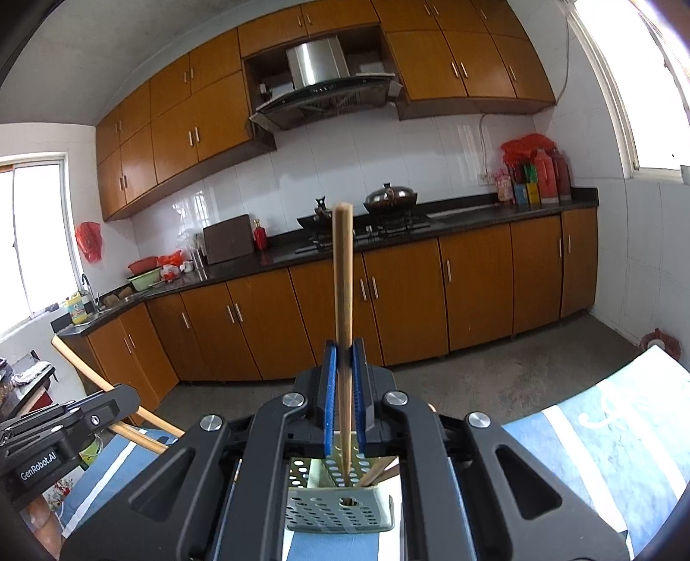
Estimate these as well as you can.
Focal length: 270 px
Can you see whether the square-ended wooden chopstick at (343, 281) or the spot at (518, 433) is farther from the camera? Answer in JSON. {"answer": "spot at (518, 433)"}
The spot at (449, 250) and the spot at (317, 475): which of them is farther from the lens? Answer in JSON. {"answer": "spot at (449, 250)"}
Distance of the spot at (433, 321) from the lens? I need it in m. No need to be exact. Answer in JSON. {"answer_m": 1.4}
